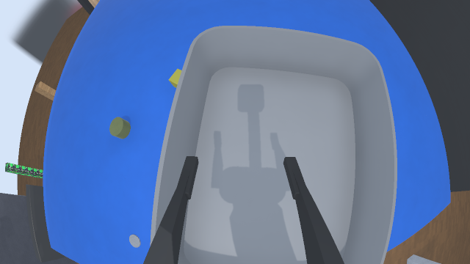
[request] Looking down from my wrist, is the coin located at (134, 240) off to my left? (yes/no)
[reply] yes
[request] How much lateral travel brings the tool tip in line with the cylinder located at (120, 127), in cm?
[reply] 18.6 cm to the left
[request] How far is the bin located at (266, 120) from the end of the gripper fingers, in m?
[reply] 0.119 m
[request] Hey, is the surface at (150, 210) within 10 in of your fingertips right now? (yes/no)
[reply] yes
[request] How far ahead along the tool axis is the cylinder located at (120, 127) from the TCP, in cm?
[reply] 10.5 cm
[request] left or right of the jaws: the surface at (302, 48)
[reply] right
